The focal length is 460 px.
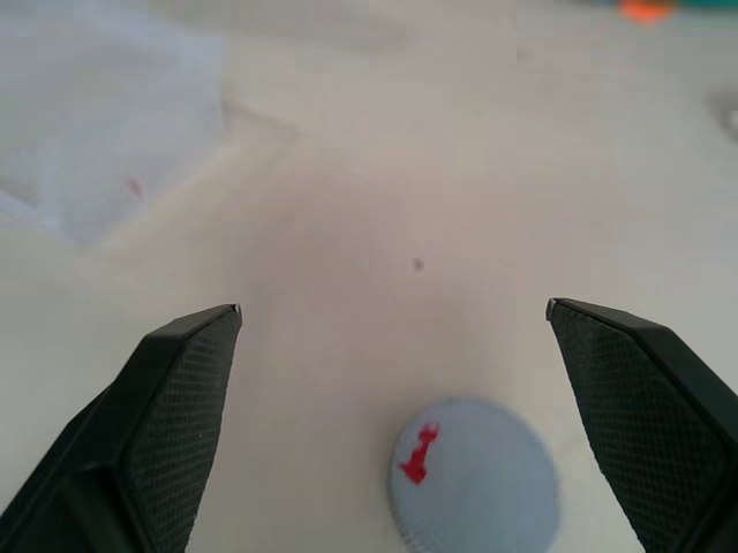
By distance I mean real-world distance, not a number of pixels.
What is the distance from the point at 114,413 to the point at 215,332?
28mm

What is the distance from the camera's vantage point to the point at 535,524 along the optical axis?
0.121 metres

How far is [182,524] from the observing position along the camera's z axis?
69 mm

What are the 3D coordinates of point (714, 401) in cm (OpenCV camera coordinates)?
(4.7, 1.7, 6.0)

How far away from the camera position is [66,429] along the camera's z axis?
0.061 meters

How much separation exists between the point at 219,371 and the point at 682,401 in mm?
76

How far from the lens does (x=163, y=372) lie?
67mm

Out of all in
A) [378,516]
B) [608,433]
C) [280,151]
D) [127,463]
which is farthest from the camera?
[280,151]

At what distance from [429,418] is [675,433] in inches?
3.18

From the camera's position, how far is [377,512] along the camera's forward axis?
0.124 meters

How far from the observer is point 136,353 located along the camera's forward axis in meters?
0.071

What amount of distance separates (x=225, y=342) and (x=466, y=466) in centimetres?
8.0

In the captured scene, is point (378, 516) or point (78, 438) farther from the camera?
point (378, 516)

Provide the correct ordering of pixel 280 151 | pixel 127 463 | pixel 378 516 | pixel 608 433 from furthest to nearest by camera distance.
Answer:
pixel 280 151 → pixel 378 516 → pixel 608 433 → pixel 127 463

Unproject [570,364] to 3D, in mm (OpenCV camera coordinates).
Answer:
(43, 19, 94)

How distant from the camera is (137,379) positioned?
6.6 centimetres

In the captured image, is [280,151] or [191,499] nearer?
[191,499]

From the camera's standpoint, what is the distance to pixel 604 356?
3.18 inches

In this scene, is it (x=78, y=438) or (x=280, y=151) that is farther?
(x=280, y=151)

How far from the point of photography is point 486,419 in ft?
0.443

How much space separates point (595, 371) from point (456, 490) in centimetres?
6.3

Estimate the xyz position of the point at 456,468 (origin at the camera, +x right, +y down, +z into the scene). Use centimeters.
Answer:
(2.6, 5.5, 13.0)

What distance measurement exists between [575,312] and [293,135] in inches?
7.87
